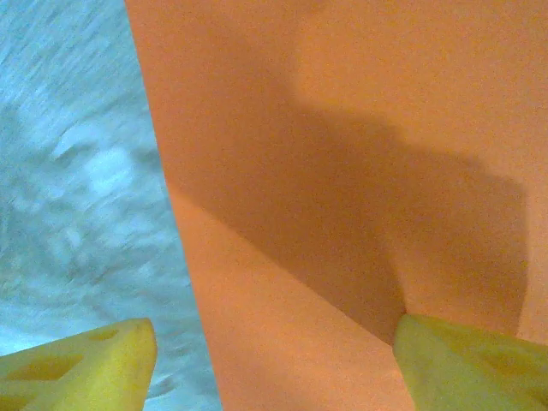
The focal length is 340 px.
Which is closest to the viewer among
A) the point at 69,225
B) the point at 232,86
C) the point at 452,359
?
the point at 452,359

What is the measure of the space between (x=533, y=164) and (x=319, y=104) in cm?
4.9

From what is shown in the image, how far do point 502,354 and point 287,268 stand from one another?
5.4cm

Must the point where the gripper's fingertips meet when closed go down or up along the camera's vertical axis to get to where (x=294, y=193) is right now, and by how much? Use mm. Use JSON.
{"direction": "up", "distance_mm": 39}

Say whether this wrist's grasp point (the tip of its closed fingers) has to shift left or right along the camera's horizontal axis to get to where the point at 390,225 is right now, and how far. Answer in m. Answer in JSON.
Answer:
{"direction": "right", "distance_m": 0.028}

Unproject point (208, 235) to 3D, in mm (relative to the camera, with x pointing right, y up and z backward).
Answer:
(-21, -9, -106)

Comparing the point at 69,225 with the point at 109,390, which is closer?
the point at 109,390

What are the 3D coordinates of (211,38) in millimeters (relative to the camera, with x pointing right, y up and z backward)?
(-17, 45, -88)

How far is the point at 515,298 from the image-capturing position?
0.264 feet

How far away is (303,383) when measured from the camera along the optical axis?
109 millimetres

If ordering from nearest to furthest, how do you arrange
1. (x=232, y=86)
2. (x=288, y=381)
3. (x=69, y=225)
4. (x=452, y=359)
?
(x=452, y=359)
(x=232, y=86)
(x=288, y=381)
(x=69, y=225)

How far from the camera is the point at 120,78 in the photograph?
10.4 cm

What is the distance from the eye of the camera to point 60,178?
0.417 ft

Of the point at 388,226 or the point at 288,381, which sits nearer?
the point at 388,226

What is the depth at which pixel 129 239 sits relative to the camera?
12.2 centimetres

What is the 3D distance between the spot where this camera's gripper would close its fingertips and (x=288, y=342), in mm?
15

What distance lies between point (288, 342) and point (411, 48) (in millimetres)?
88

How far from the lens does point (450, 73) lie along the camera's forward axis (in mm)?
72

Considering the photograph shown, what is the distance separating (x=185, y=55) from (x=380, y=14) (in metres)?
0.05

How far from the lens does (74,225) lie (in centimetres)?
13.1

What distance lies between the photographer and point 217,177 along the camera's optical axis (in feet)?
0.33

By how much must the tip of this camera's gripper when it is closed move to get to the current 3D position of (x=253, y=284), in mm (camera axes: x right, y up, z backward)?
(-8, 11, -11)

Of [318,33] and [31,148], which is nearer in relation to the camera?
[318,33]

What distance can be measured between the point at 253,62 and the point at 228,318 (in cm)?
8.0

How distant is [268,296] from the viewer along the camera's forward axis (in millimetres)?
104

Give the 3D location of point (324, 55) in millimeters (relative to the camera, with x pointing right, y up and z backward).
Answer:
(12, 36, -79)
